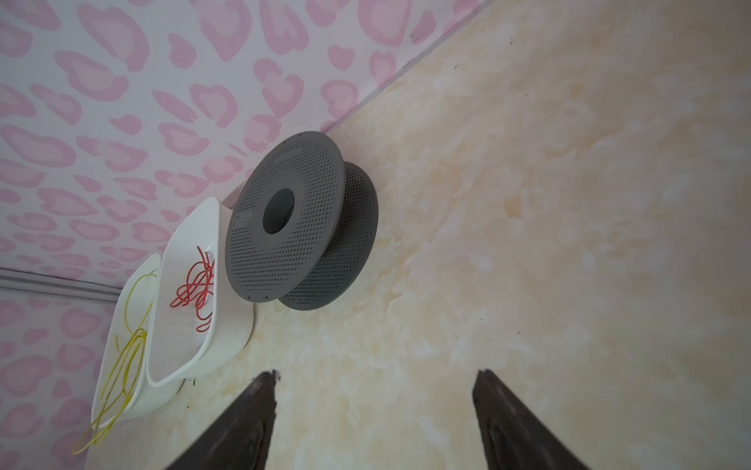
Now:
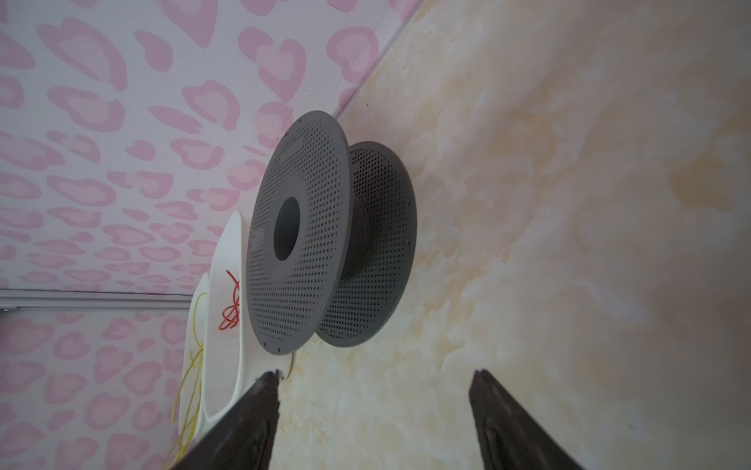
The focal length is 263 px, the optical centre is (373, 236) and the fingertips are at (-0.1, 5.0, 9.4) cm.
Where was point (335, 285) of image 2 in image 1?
[322, 252]
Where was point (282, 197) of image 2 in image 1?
[275, 187]
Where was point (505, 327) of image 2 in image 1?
[428, 280]
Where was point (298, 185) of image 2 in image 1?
[294, 180]
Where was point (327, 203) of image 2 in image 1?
[321, 194]
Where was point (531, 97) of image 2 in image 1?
[452, 154]
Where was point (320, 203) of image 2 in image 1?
[314, 194]
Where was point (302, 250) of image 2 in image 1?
[295, 226]
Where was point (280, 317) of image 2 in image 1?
[267, 274]
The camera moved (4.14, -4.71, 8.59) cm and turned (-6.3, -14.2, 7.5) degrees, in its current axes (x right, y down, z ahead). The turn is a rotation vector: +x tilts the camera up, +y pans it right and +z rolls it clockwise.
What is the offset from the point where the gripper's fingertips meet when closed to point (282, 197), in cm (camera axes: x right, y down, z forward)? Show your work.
Same point in image 1: (275, 187)
Lens distortion: small
With the camera's turn undone = (275, 187) rotated by (6.3, 14.2, -7.5) degrees = (336, 169)
Disparity in x = 336 - 282 = 54 px
Pixels from centre = 336 - 373 = -37 px
Depth = (focal length × move right - pixels from centre × move ahead) / disparity = (263 × 4.14 - (-37) × 8.59) / 54 = (1088.82 - (-317.83)) / 54 = 1406.65 / 54 = 26.0 cm
Right of the camera ≈ -9.1 cm
Down from the camera ≈ -3.6 cm
From the fingertips = (right, down, depth) - fingertips = (-9.1, -3.6, 26.0) - (-0.1, 5.0, 9.4) = (-9.0, -8.6, 16.6) cm
Between the fingers? no
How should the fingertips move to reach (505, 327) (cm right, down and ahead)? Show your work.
Same point in image 1: (428, 280)
Lens distortion: small
With the camera's turn undone = (428, 280) rotated by (6.3, 14.2, -7.5) degrees = (504, 241)
Disparity in y = 241 - 327 = -86 px
Pixels from centre = 241 - 236 = 5 px
Depth = (focal length × move down - pixels from centre × move ahead) / disparity = (263 × (-4.71) - 5 × 8.59) / (-86) = (-1238.73 - 42.95) / (-86) = -1281.68 / (-86) = 14.9 cm
Right of the camera ≈ 7.5 cm
Down from the camera ≈ 4.8 cm
From the fingertips = (right, down, depth) - fingertips = (7.5, 4.8, 14.9) - (-0.1, 5.0, 9.4) = (7.6, -0.2, 5.5) cm
Between the fingers? no
